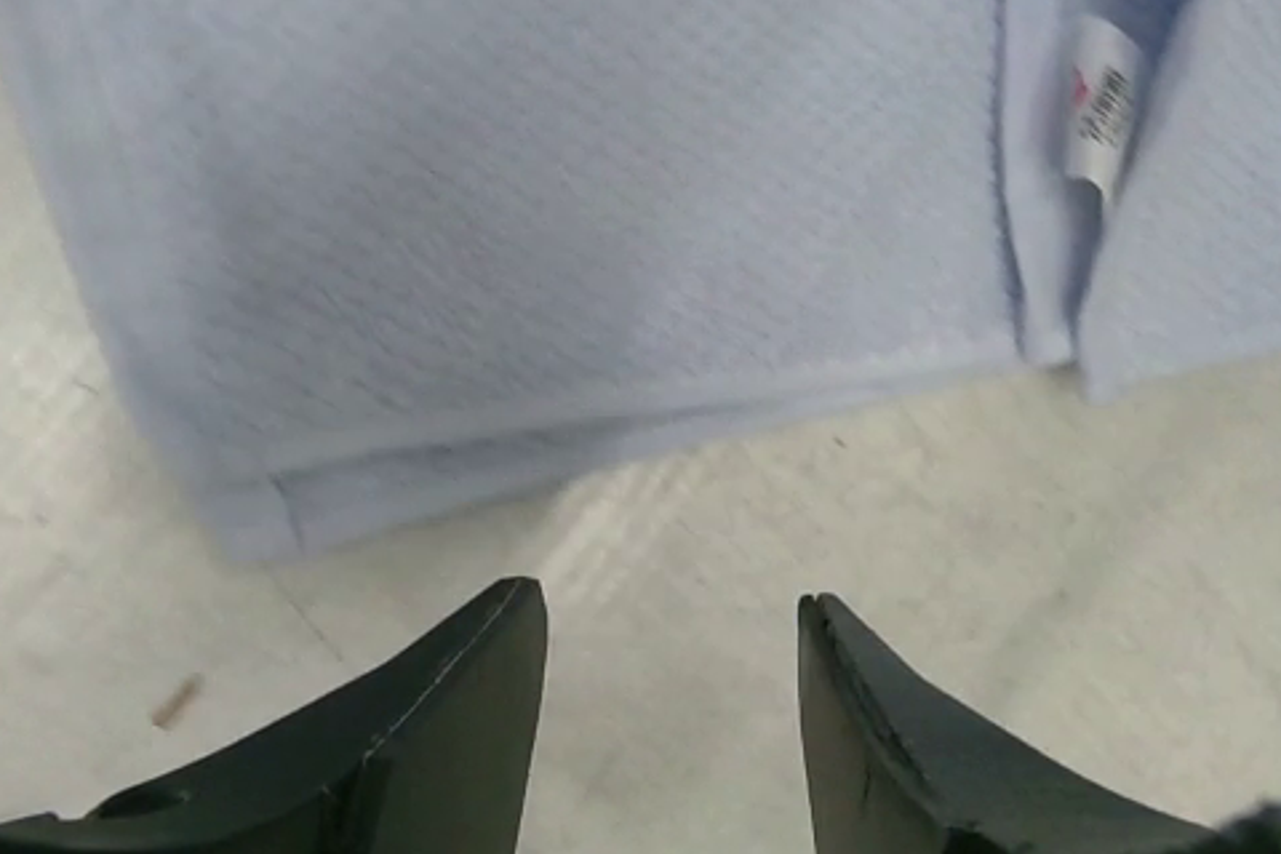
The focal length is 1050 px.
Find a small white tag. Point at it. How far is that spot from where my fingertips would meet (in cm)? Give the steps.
Where the fingertips would meet: at (666, 613), depth ≈ 14.9 cm
Small white tag: at (1098, 100), depth ≈ 22.0 cm
Forward = object depth − fingertip depth = 22.0 − 14.9 = 7.1 cm
Right of the fingertips ≈ 8.9 cm
Down from the fingertips ≈ -10.0 cm
Distance = √(forward² + right² + down²) = √(7.1² + 8.9² + (-10.0)²) = 15.2 cm
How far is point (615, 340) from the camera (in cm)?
20.1
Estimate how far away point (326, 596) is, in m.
0.196
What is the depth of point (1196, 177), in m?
0.236
